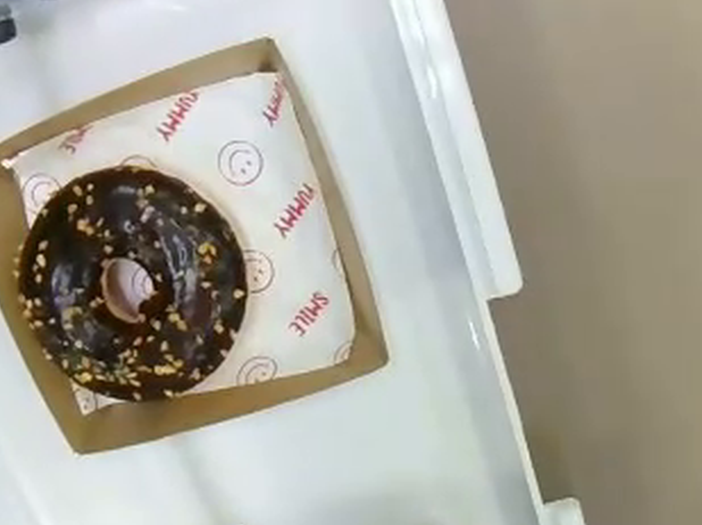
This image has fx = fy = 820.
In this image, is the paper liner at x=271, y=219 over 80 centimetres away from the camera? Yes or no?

no

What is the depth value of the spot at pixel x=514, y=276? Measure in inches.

around 12.0 inches

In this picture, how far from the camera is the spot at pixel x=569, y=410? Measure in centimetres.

around 34.7 centimetres

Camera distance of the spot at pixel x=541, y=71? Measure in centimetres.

around 31.3 centimetres

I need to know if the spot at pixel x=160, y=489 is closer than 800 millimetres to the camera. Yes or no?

yes

